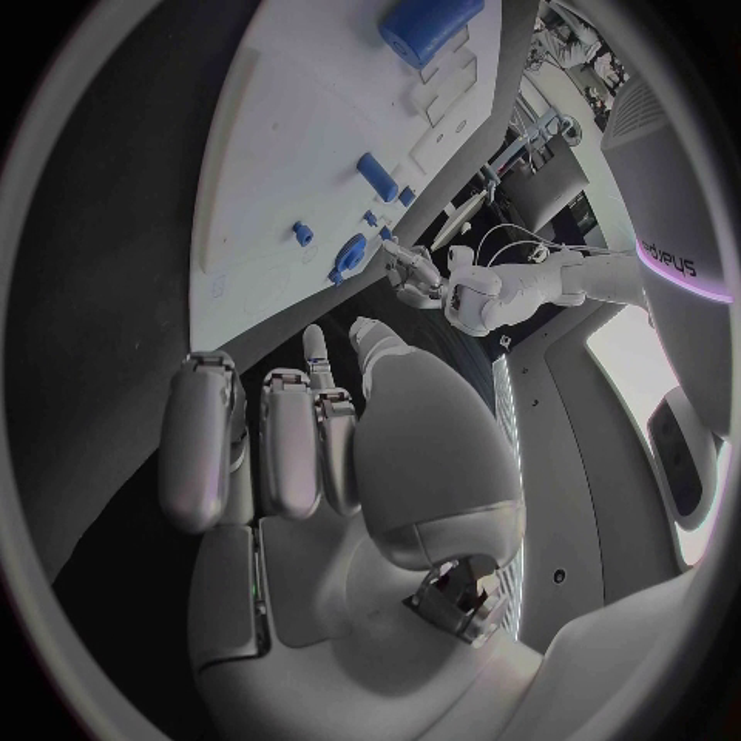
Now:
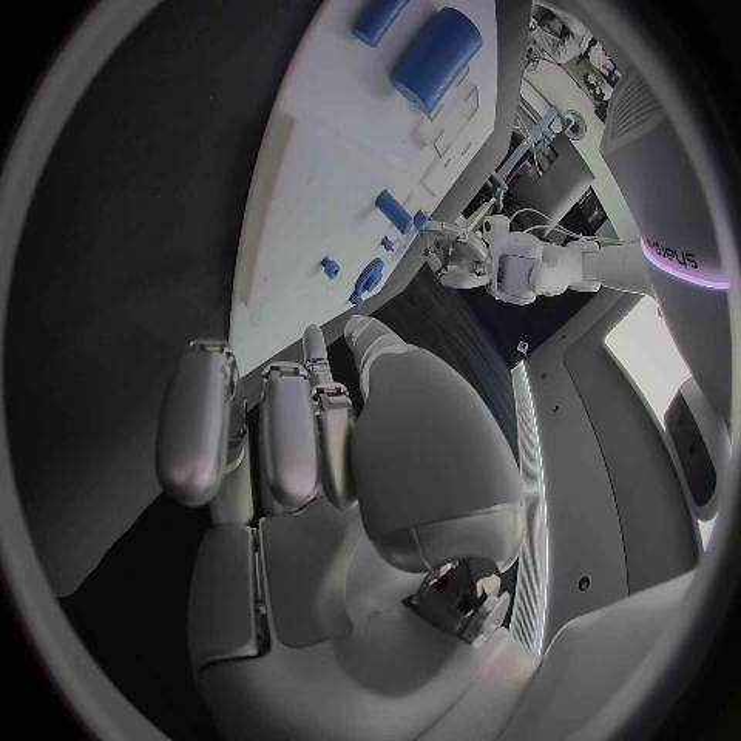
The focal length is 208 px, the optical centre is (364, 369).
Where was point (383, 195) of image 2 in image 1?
[366, 158]
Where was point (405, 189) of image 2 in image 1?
[392, 159]
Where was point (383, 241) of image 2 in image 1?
[366, 215]
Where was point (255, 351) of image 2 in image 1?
[221, 325]
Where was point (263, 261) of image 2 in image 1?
[221, 219]
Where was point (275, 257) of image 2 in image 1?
[236, 215]
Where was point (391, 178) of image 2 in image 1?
[376, 141]
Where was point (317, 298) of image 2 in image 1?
[290, 271]
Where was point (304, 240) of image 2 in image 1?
[271, 198]
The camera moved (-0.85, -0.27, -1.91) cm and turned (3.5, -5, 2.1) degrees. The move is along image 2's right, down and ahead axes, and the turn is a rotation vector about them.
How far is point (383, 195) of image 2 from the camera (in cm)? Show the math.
Same point in image 1: (366, 158)
Lens distortion: too large to triangulate
Estimated depth: about 16.0 cm
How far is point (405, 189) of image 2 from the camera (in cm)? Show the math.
Same point in image 1: (392, 159)
Lens distortion: too large to triangulate
Estimated depth: about 21.1 cm
